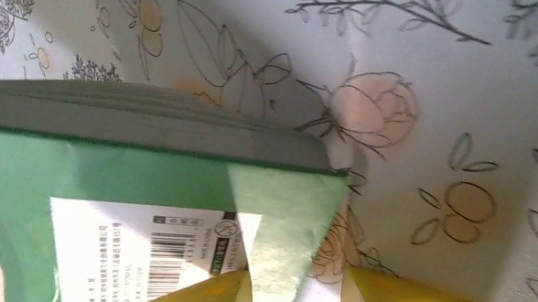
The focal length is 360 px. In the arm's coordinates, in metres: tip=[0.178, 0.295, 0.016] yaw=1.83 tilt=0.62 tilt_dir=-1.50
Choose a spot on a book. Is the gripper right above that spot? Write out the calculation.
Book: at (141, 192)
Going straight down, the gripper lands at: (301, 283)
Gap right in the image ≈ -0.017 m
Gap up in the image ≈ 0.034 m
Image right, in the arm's axes = (cos(yaw), sin(yaw)) = (cos(1.83), sin(1.83)) = (-0.256, 0.967)
Image up, in the arm's axes = (-sin(yaw), cos(yaw)) = (-0.967, -0.256)
Move = gap right · image right + gap up · image up = -0.017 · (-0.256, 0.967) + 0.034 · (-0.967, -0.256) = (-0.029, -0.025) m
Target = tip + move = (0.178, 0.295) + (-0.029, -0.025) = (0.149, 0.270) m
Distance to move = √((-0.029)² + (-0.025)²) = 0.038 m
Lined up (within 0.02 m)? 0.038 ≥ 0.02, so no
